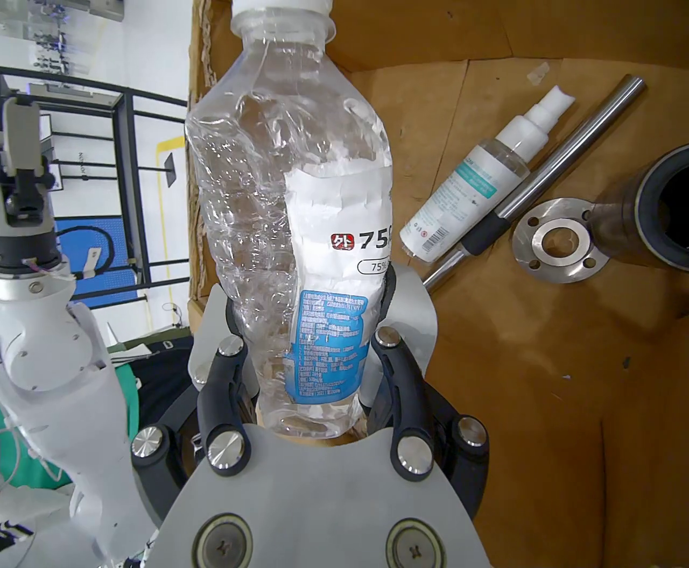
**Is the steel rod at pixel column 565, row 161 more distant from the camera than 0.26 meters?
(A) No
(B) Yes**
A

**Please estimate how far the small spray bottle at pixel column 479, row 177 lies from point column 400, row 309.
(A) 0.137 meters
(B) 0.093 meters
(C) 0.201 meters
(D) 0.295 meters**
A

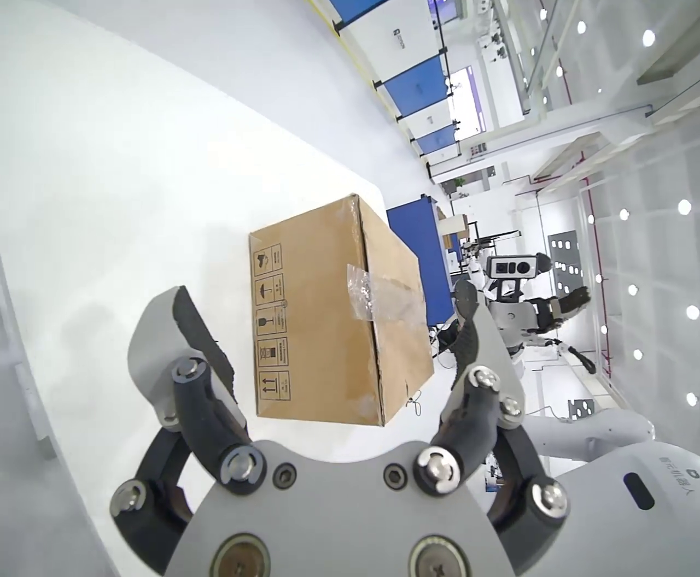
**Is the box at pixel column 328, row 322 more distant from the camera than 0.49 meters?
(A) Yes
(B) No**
B

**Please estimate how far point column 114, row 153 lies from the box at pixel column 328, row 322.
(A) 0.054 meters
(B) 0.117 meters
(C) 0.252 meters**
C

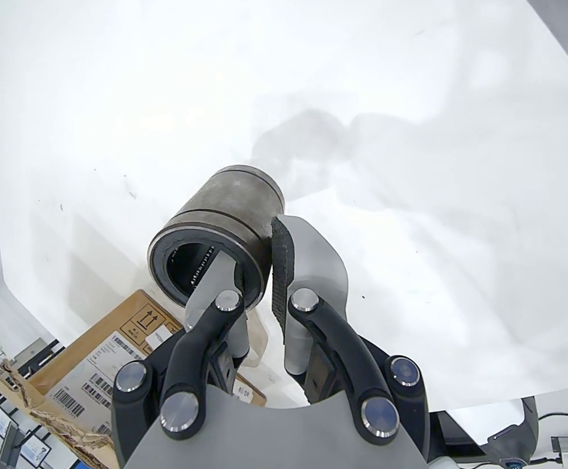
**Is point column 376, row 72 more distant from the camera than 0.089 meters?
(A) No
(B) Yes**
B

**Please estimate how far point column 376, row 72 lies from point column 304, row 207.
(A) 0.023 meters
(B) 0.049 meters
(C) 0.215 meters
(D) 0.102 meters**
D

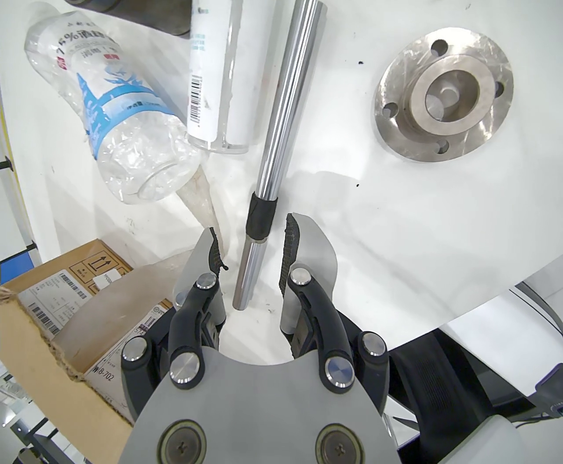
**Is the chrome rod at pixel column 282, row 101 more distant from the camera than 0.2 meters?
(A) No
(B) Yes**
A

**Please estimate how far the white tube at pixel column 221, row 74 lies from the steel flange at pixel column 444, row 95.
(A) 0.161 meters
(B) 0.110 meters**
B

